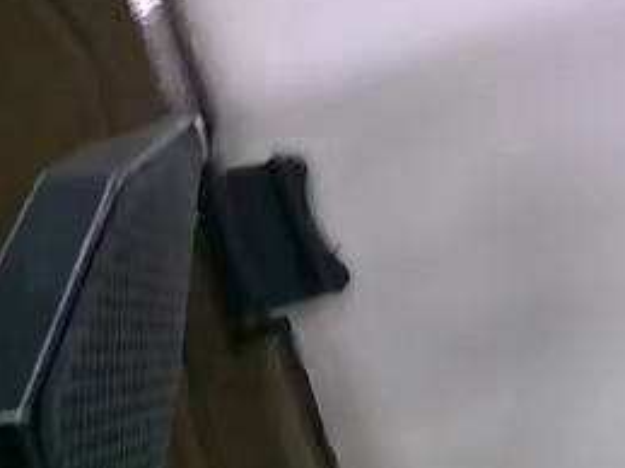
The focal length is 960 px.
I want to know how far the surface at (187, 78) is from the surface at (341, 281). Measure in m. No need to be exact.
0.06 m

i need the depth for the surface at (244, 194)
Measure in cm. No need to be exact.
21 cm

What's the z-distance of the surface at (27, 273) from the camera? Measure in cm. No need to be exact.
7 cm

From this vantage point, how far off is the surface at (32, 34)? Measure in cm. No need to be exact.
22 cm

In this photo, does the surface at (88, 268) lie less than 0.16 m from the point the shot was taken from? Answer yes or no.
Yes

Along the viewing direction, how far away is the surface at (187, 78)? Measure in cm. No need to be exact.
22 cm

